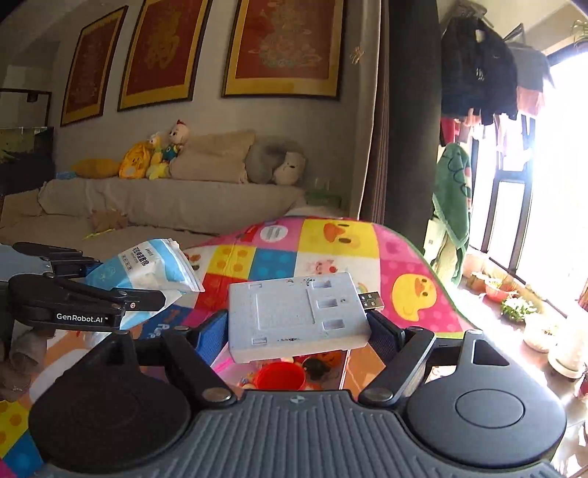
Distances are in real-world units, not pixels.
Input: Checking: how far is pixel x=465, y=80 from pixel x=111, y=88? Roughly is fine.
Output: 255 cm
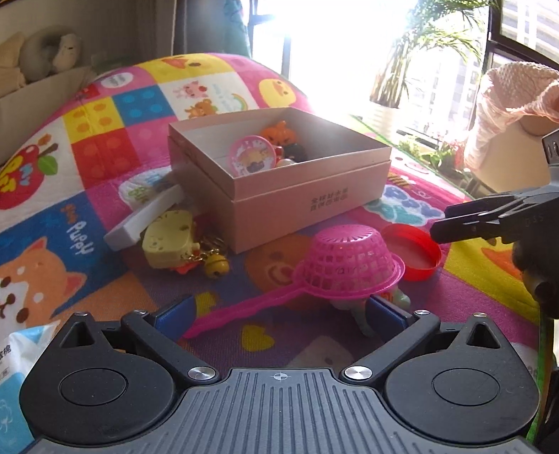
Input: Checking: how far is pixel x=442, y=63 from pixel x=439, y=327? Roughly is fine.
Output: 199 cm
